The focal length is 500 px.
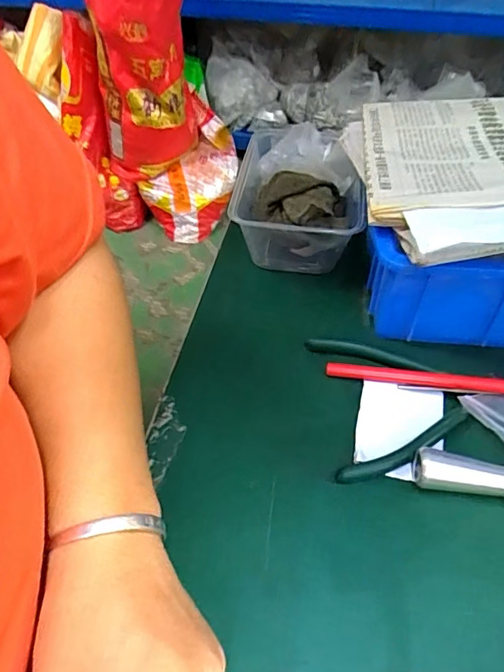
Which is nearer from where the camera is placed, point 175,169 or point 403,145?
point 403,145

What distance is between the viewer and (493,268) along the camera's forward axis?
31.4 cm

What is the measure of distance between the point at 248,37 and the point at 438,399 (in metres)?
2.656

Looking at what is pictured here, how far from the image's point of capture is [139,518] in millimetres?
224

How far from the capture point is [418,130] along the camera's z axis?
1.352ft

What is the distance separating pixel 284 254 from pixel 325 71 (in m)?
2.128

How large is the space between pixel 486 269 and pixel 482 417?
0.095m

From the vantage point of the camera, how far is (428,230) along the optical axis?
306 millimetres

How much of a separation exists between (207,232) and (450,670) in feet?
5.495

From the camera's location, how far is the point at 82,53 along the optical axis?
183.9 cm

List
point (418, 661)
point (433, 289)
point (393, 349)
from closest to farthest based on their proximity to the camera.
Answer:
point (418, 661) → point (433, 289) → point (393, 349)

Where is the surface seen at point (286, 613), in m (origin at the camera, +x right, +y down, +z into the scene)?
(0.018, 0.146, 0.262)

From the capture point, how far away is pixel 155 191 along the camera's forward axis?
180.0 cm

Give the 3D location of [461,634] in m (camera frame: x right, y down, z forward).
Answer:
(0.106, 0.152, 0.253)

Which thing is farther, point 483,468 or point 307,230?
point 307,230

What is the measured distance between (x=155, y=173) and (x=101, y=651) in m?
1.892

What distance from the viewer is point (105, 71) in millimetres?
1722

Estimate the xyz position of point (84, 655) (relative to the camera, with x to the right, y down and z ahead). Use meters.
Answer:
(-0.060, 0.114, 0.178)

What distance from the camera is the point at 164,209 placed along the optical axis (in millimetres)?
1822

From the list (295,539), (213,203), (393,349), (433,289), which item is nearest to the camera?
(295,539)

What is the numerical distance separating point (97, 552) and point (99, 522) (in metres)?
0.013

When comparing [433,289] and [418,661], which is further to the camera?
[433,289]

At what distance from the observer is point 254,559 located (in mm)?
283
